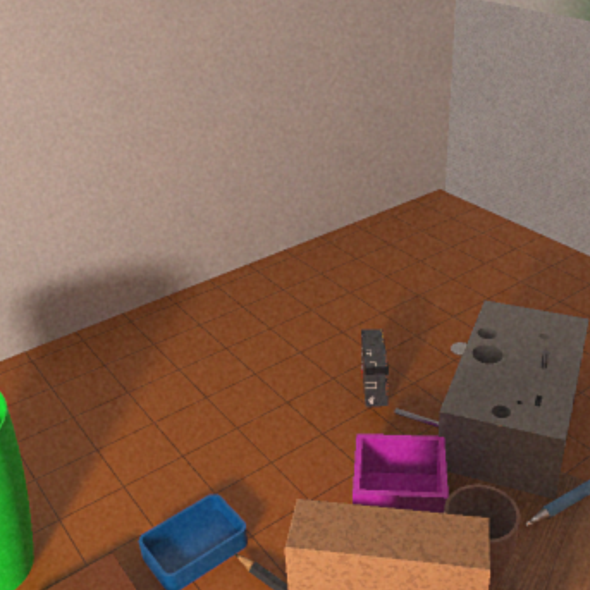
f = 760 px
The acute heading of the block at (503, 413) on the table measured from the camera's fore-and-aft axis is 26 deg.
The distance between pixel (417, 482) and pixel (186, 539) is 8 in.
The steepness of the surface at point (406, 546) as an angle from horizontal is 0 deg.
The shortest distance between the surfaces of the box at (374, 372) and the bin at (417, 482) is 4 in.
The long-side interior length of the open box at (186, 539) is 3 in.
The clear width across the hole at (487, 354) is 1 in.
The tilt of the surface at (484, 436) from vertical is 0 deg.
